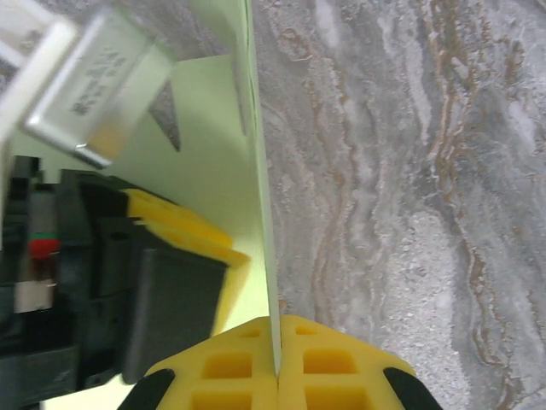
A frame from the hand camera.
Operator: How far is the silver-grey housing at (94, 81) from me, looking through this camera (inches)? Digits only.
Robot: 3.6
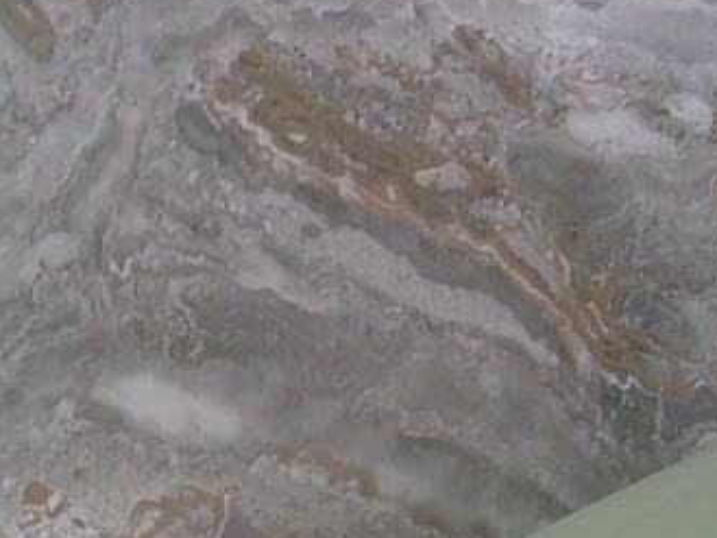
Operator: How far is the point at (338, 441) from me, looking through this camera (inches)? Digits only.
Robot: 7.9
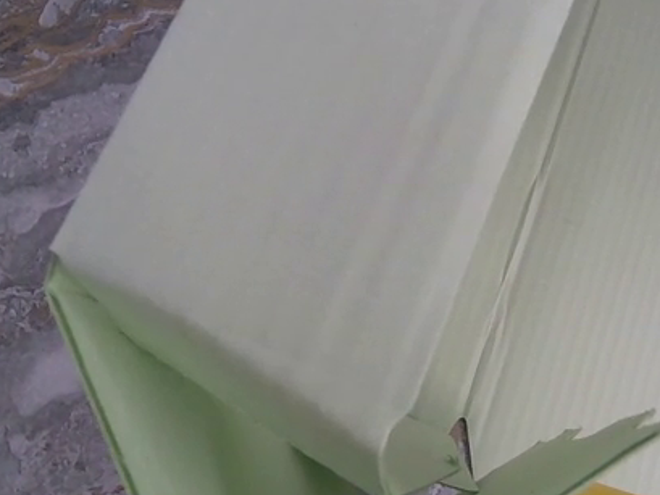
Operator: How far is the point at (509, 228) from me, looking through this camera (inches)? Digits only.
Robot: 6.7
